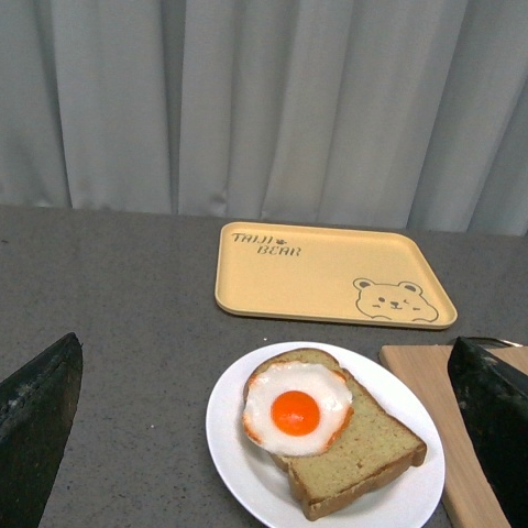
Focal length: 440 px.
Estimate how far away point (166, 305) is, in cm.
55.4
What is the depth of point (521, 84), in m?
0.629
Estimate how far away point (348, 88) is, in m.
0.633
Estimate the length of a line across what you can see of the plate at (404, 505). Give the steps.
Physical size ≈ 20.2 cm
Opposite edges: (207, 435), (438, 435)
Size in pixels = 438 - 207 = 231 px
